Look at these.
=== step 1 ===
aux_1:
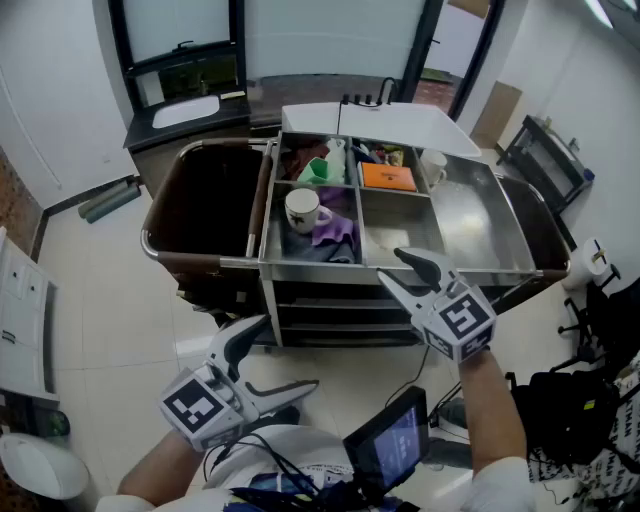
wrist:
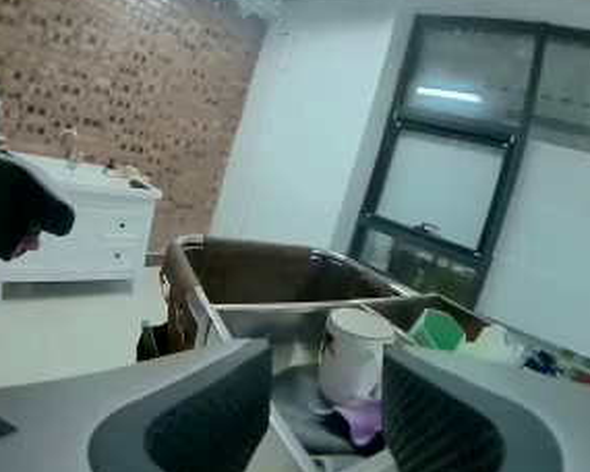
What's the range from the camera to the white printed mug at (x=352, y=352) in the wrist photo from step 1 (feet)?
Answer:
1.0 ft
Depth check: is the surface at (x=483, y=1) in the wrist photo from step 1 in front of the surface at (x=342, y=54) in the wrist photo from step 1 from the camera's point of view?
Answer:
Yes
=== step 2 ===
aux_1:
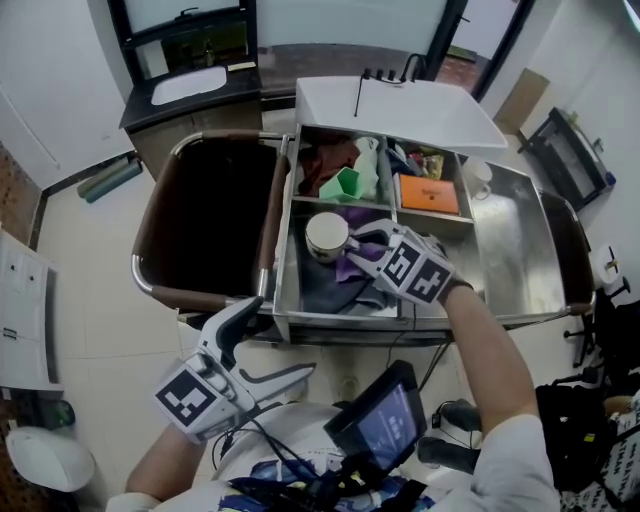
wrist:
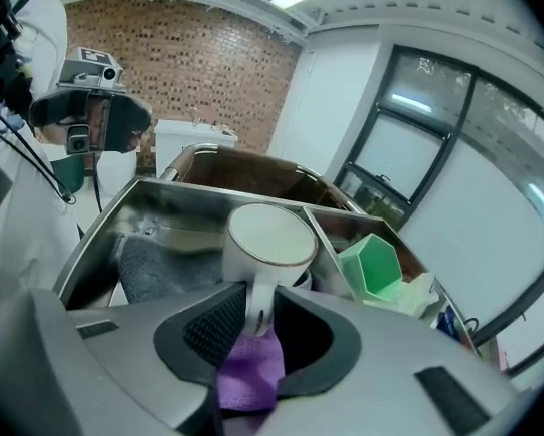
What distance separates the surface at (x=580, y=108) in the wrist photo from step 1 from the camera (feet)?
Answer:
4.6 ft
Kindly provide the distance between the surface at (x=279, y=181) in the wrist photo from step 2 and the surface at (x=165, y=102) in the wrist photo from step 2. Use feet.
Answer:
7.4 ft
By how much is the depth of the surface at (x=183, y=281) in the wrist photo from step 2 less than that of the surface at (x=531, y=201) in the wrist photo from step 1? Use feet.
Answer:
5.0 ft
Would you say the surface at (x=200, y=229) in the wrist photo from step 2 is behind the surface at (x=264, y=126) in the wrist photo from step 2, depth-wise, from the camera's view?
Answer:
No
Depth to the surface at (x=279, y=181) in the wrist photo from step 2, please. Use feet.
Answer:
1.8 ft
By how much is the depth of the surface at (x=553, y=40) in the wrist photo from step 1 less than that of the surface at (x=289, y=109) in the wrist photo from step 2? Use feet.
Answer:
2.5 ft
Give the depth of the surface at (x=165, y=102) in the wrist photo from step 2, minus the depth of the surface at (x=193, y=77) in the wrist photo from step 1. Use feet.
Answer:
-3.3 ft
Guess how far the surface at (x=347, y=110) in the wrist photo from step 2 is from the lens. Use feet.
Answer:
4.7 ft
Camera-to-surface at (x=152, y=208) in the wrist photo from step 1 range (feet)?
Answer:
7.1 ft
